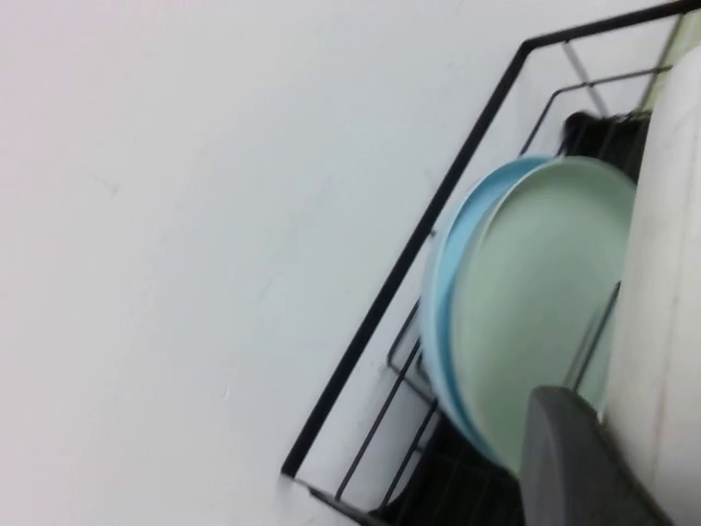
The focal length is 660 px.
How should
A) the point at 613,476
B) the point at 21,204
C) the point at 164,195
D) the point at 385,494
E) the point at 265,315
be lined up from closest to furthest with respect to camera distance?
the point at 613,476 < the point at 21,204 < the point at 164,195 < the point at 265,315 < the point at 385,494

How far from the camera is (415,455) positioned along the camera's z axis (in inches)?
22.79

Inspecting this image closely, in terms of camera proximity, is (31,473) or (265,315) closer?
(31,473)

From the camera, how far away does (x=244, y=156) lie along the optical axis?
1.440 ft

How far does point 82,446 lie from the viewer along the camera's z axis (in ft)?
1.30

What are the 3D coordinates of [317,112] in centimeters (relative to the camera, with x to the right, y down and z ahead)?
(-2.0, -10.9, 45.1)

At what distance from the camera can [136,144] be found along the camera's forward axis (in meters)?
0.41

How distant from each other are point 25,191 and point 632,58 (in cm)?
52.1

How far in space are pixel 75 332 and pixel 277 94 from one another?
195mm

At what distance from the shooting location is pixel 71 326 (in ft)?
1.28

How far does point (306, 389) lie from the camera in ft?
1.61

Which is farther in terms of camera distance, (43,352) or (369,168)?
(369,168)

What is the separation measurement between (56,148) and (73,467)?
0.19 metres

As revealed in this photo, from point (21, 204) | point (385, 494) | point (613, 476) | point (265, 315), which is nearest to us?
point (613, 476)

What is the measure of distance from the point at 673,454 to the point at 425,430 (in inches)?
20.01

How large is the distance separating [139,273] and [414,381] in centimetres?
25.6

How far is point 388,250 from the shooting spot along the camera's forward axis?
50.5 cm

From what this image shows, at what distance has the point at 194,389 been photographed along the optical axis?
439mm

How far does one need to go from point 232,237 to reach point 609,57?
38.1 cm

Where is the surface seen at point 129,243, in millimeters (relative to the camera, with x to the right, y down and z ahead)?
(-134, -18, 409)

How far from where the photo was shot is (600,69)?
58.7 centimetres

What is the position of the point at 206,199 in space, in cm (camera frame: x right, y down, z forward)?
(-9.2, -4.7, 43.3)
